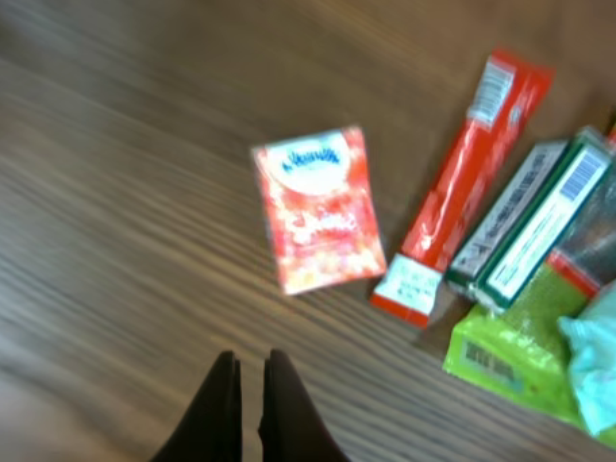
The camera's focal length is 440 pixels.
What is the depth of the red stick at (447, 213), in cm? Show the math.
Actual span ≈ 15.4 cm
Opposite edges: (397, 316), (523, 62)
Apparent span = √((523 − 397)² + (316 − 62)²) = 284 px
Distance from the camera = focal length × actual span / apparent span = 440 × 15.4 / 284 = 23.9 cm
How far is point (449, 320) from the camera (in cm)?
25.0
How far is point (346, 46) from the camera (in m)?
0.228
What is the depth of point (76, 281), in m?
0.226
